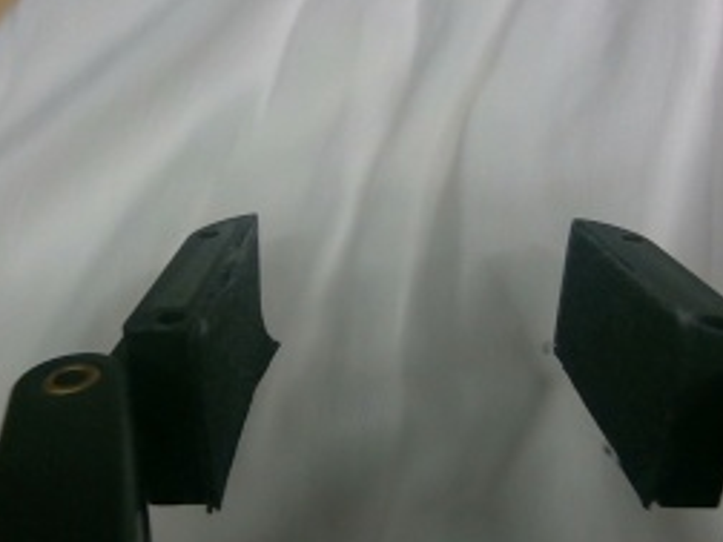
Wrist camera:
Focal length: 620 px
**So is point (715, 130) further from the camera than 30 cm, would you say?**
No

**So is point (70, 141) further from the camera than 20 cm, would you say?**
No

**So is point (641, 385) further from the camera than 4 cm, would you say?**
Yes

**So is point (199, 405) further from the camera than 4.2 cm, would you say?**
Yes

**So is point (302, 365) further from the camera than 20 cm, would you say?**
No

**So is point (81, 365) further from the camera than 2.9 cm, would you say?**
Yes

